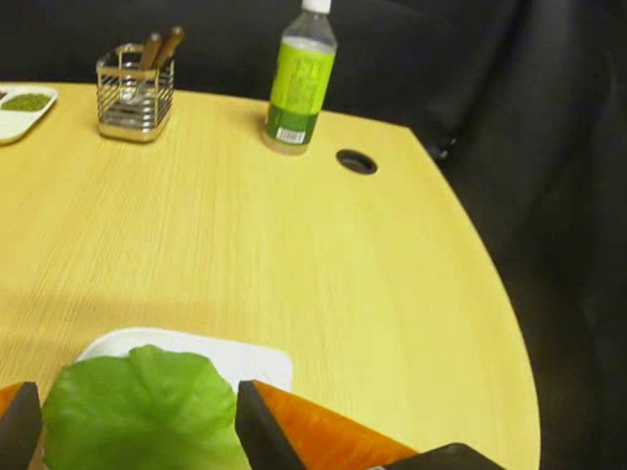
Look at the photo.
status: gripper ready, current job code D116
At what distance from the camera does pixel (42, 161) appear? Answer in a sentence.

The range from the camera to pixel (42, 161) is 34.9 centimetres.

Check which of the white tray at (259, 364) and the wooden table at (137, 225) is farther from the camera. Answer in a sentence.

Looking at the white tray at (259, 364) and the wooden table at (137, 225), the one further back is the wooden table.

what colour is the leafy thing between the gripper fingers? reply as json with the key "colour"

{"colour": "green"}

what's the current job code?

the current job code is D116.

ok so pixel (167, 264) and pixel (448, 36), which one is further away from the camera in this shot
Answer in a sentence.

Of pixel (167, 264) and pixel (448, 36), the one farther from the camera is pixel (448, 36).

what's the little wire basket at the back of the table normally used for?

holding cutlery or utensils

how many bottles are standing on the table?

there's one bottle on the table.

